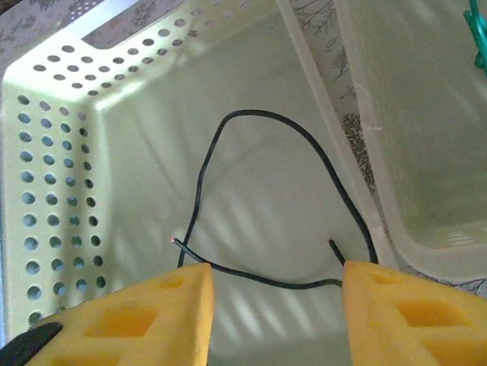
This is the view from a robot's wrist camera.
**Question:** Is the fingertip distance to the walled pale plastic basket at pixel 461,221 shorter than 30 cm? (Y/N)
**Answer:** Y

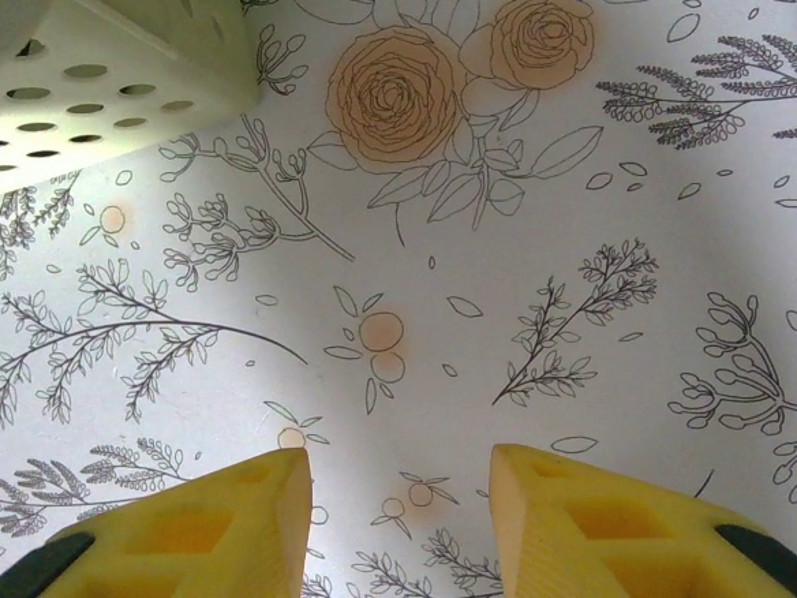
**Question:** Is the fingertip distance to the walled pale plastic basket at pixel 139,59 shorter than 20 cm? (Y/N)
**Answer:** Y

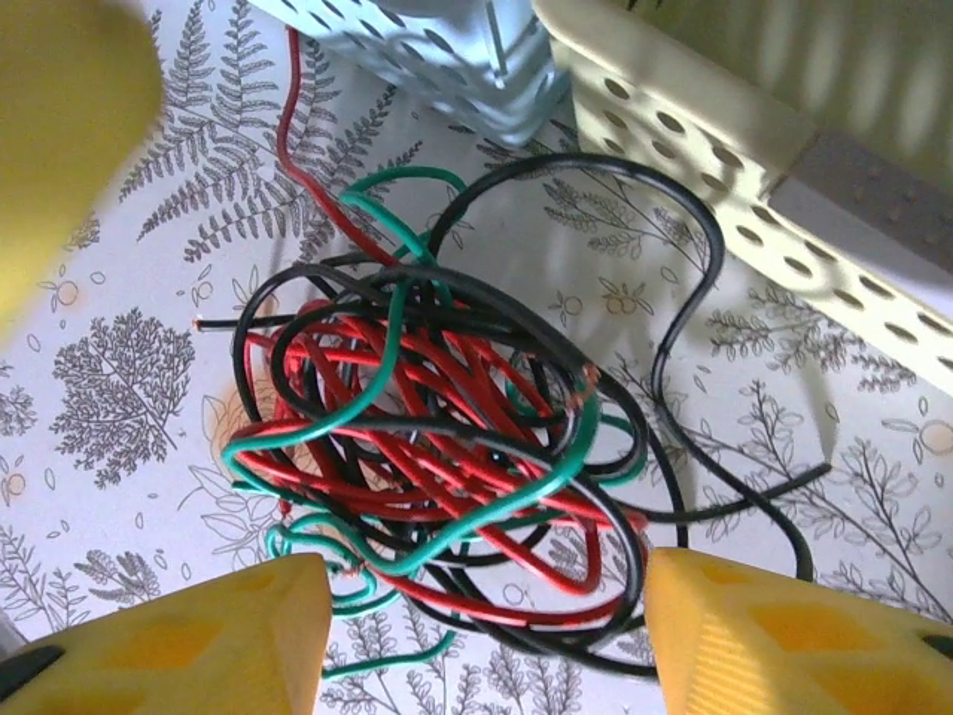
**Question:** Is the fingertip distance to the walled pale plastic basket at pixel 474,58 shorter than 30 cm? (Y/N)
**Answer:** Y

